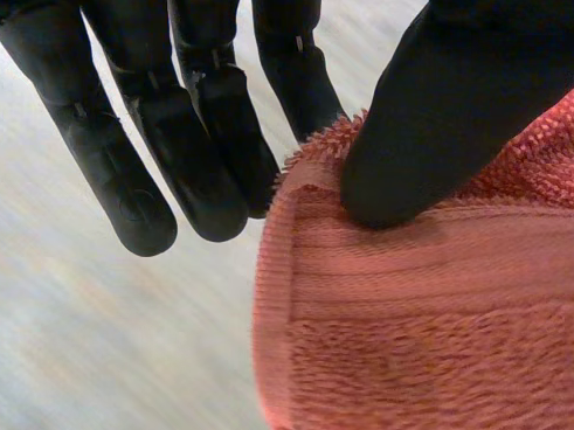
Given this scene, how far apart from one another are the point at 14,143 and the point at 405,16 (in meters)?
0.532

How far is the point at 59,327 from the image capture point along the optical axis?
51.6cm

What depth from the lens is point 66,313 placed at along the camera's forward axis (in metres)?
0.520

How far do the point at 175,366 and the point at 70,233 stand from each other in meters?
0.203

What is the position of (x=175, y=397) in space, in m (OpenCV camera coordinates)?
(-0.130, 0.214, 0.518)

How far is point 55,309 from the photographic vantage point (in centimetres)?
51.9

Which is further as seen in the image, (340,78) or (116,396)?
(340,78)

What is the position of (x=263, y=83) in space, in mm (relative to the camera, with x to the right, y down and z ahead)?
(-31, -169, 602)

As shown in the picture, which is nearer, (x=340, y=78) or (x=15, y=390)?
(x=15, y=390)

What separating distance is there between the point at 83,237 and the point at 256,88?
0.286 m

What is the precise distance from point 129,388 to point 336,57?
48.9 centimetres

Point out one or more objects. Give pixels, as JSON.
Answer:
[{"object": "towel", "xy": [453, 345]}]

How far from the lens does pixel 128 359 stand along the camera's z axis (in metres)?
0.519

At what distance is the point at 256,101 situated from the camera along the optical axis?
598 mm

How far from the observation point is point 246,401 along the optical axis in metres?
0.527

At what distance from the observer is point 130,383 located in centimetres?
51.5

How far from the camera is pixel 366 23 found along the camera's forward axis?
63.3cm
